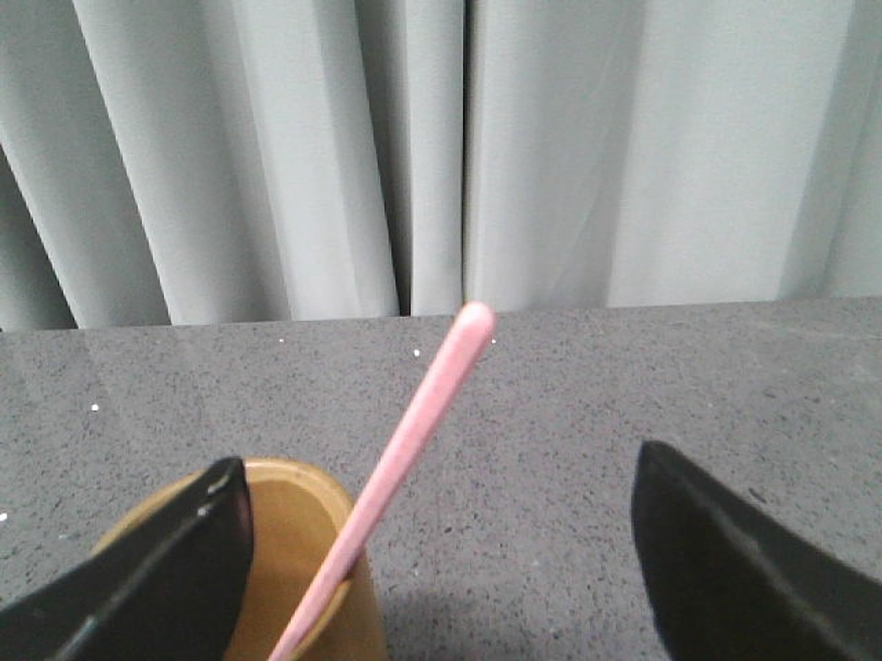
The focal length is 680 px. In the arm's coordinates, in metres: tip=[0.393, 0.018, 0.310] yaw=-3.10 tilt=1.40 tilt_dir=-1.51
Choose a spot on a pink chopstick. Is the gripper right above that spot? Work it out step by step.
Pink chopstick: pixel (401, 463)
Where the gripper would land: below the picture
Gap right in the picture ≈ -0.015 m
Gap up in the picture ≈ 0.036 m
Picture right, in the arm's axes = (cos(yaw), sin(yaw)) = (cos(-3.10), sin(-3.10)) = (-0.999, -0.042)
Picture up, in the arm's axes = (-sin(yaw), cos(yaw)) = (0.042, -0.999)
Move = gap right * picture right + gap up * picture up = -0.015 * (-0.999, -0.042) + 0.036 * (0.042, -0.999) = (0.016, -0.035) m
New position = tip + move = (0.393, 0.018) + (0.016, -0.035) = (0.409, -0.017) m
Length of the move = sqrt(0.016^2 + (-0.035)^2) = 0.038 m
Lined up (within 0.02 m)? 0.038 >= 0.02, so no
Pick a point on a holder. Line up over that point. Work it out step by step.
Holder: pixel (298, 551)
Where the gripper would land: below the picture
Gap right in the picture ≈ -0.066 m
Gap up in the picture ≈ 0.080 m
Picture right, in the arm's axes = (cos(yaw), sin(yaw)) = (cos(-3.10), sin(-3.10)) = (-0.999, -0.042)
Picture up, in the arm's axes = (-sin(yaw), cos(yaw)) = (0.042, -0.999)
Move = gap right * picture right + gap up * picture up = -0.066 * (-0.999, -0.042) + 0.080 * (0.042, -0.999) = (0.069, -0.077) m
New position = tip + move = (0.393, 0.018) + (0.069, -0.077) = (0.462, -0.059) m
Length of the move = sqrt(0.069^2 + (-0.077)^2) = 0.103 m
Lined up before the move (within 0.02 m)? 0.103 >= 0.02, so no
